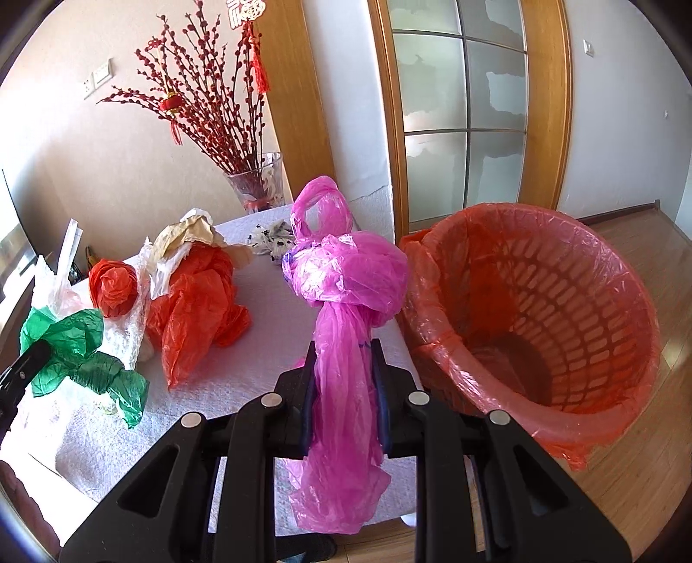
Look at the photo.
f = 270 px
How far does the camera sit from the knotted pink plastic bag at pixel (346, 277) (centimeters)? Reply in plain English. Estimated at 10.9 cm.
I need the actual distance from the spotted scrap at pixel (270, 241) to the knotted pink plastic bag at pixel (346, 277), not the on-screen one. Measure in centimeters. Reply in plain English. I'd say 19.1 cm.
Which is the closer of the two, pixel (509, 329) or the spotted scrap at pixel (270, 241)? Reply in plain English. Closer: the spotted scrap at pixel (270, 241)
